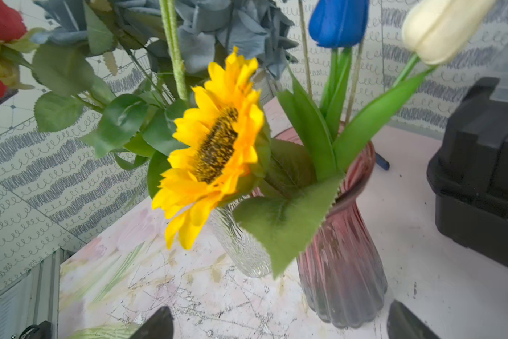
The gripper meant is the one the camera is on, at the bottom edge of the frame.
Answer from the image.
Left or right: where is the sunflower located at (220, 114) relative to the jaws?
To line up with the sunflower located at (220, 114), the gripper must shift left.
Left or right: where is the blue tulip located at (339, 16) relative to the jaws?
To line up with the blue tulip located at (339, 16), the gripper must shift right.
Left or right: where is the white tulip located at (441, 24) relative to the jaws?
To line up with the white tulip located at (441, 24), the gripper must shift right.
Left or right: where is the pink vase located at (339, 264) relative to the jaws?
To line up with the pink vase located at (339, 264), the gripper must shift right.
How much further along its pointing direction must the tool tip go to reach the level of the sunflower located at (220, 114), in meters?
The gripper's remaining advance to be level with the sunflower located at (220, 114) is 0.078 m.
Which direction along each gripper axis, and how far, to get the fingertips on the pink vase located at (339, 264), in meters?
In the end effector's own frame, reaching the pink vase located at (339, 264) takes a move of 0.055 m to the right, 0.073 m down and 0.101 m forward.
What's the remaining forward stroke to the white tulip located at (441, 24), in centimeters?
Only counting the approach direction, the white tulip located at (441, 24) is forward of the fingertip plane by 8.6 cm.
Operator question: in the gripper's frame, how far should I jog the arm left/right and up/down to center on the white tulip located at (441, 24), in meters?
To line the gripper up with the white tulip located at (441, 24) in its own frame, it should move 0.085 m to the right and 0.099 m up.
